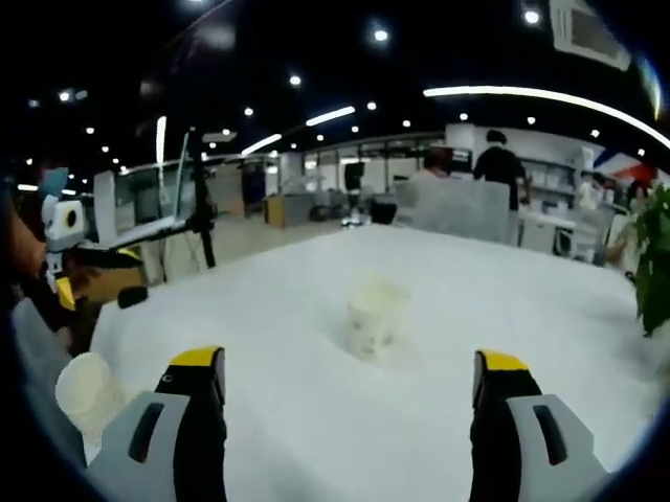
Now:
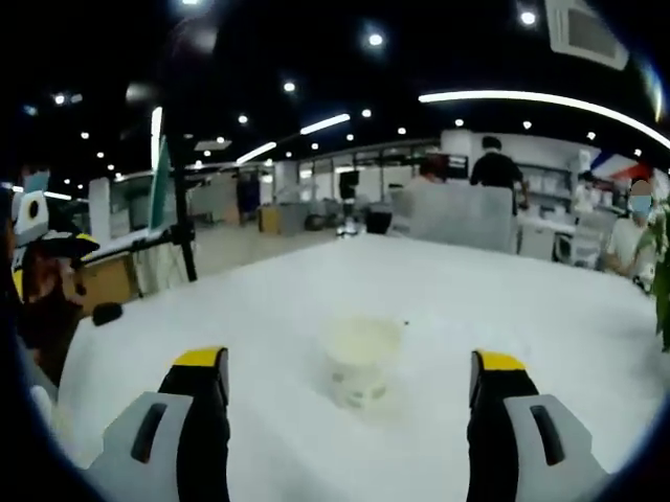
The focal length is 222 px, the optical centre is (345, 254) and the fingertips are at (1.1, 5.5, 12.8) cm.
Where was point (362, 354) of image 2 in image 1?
[376, 308]
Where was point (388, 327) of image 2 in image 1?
[394, 293]
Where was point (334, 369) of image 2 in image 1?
[353, 321]
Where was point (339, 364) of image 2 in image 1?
[356, 316]
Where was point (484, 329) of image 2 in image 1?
[479, 315]
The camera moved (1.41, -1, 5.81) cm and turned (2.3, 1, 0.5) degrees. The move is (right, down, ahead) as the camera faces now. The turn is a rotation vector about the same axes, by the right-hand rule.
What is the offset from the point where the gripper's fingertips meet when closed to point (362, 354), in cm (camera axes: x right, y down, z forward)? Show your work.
Match in image 1: (376, 308)
Lens distortion: too large to triangulate
Depth by eye ≈ 15.6 cm
Right of the camera ≈ 1.3 cm
Down from the camera ≈ 7.6 cm
From the fingertips = (right, down, depth) − fingertips = (1.3, 7.6, 15.6) − (1.1, 5.5, 12.8) = (0.2, 2.1, 2.8) cm
Would the fingertips close on that exact spot? no
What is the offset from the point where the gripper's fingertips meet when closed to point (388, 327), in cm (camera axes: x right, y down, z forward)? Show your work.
Match in image 1: (394, 293)
Lens distortion: too large to triangulate
Depth by eye ≈ 19.0 cm
Right of the camera ≈ 3.9 cm
Down from the camera ≈ 6.7 cm
From the fingertips = (right, down, depth) − fingertips = (3.9, 6.7, 19.0) − (1.1, 5.5, 12.8) = (2.8, 1.2, 6.2) cm
Would the fingertips close on that exact spot? no
